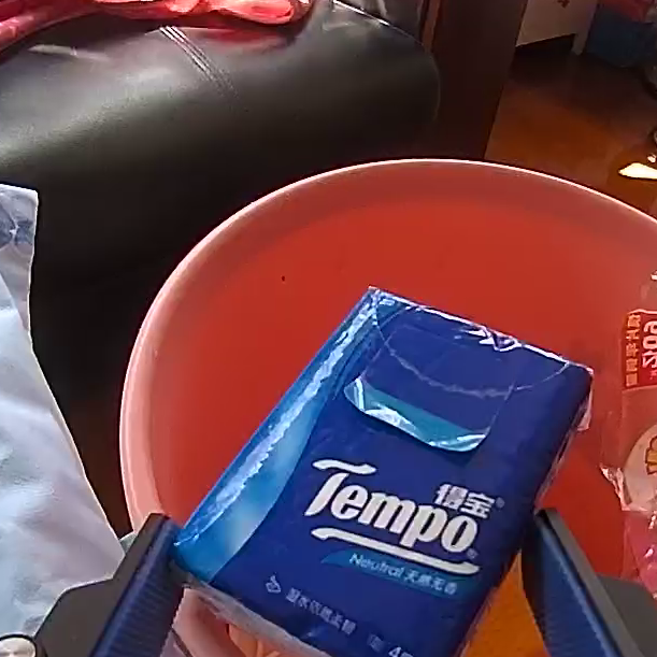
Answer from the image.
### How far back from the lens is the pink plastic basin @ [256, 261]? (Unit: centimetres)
21.8 centimetres

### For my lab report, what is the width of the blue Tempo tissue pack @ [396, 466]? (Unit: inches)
2.1 inches

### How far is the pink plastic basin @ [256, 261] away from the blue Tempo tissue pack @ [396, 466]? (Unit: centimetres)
12.1 centimetres

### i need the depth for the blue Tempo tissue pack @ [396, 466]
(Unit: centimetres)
11.5 centimetres

